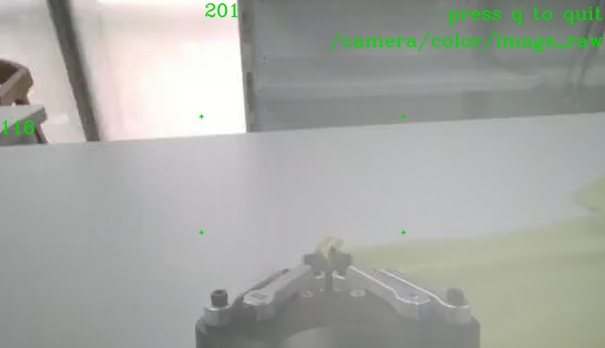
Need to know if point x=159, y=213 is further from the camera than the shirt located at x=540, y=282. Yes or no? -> yes
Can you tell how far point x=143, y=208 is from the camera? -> 31.6 centimeters
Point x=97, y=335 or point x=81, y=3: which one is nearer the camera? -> point x=97, y=335
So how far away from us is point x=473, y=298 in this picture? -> 21.9 centimeters
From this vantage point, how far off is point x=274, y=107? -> 136.8 centimeters
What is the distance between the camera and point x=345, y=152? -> 43.0 centimeters
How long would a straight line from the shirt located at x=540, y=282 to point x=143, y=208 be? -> 31.2 centimeters
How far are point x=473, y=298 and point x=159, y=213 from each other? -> 25.1 centimeters
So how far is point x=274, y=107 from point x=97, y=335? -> 122.0 centimeters
